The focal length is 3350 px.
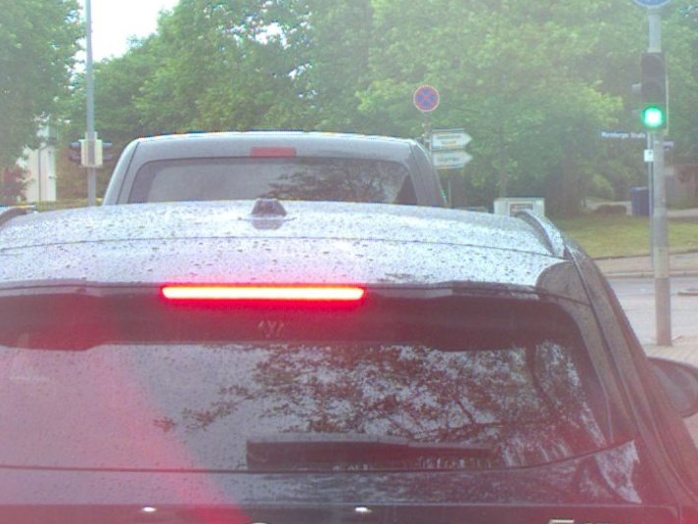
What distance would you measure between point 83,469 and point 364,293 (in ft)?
1.74

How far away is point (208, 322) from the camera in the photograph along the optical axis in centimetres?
566

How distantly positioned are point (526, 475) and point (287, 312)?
462mm

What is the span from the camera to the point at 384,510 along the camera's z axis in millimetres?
5308

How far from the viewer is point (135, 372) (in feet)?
17.7

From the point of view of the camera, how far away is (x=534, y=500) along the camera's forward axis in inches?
210

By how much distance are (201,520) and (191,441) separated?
0.13 metres

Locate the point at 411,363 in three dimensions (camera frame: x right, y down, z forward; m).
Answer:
(0.10, 0.16, 5.37)

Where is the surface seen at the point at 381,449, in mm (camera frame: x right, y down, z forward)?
(51, 294, 5316)

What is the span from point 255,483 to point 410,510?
0.25 meters

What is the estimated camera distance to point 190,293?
528 cm

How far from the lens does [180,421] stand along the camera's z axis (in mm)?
5333

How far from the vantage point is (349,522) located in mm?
5271

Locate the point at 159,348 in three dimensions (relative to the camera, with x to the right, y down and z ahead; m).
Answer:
(-0.30, 0.13, 5.31)

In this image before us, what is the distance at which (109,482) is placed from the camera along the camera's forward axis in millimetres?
5347

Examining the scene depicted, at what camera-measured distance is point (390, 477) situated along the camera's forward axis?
530 centimetres

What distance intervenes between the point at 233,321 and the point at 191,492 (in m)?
0.44
